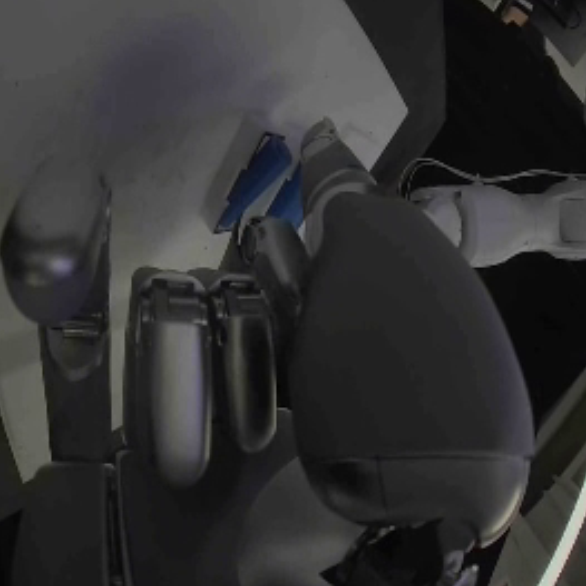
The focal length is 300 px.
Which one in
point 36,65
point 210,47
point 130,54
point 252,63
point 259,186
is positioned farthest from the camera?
point 259,186

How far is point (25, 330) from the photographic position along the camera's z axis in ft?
0.353

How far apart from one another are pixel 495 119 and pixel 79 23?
1.302 metres

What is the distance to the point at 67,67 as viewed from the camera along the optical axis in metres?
0.059

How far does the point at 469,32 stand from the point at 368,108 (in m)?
1.087

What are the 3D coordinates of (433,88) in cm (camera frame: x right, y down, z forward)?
(20.7, -22.7, 36.0)

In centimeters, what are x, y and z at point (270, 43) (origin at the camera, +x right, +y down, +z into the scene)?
(-0.9, -8.8, 11.3)

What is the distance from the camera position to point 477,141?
998 mm

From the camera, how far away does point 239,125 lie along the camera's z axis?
0.136 metres

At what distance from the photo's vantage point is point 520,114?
0.860 metres

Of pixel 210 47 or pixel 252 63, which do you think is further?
pixel 252 63

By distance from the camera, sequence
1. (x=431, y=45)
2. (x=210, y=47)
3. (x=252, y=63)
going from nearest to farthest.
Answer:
(x=210, y=47) → (x=252, y=63) → (x=431, y=45)

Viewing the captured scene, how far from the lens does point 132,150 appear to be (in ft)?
0.323

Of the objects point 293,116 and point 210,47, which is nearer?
point 210,47

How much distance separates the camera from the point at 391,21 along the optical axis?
0.170 meters

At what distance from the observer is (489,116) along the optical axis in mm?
938

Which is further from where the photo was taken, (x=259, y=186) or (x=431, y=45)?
(x=431, y=45)

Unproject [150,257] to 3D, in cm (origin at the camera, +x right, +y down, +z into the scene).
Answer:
(-7.9, -1.5, 15.3)

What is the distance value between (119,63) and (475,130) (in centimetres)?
128.7

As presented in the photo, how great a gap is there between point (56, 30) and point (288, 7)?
0.310 feet

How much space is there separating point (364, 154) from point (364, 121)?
4.7cm

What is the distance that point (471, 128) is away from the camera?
3.268 ft

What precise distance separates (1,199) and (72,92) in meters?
0.038
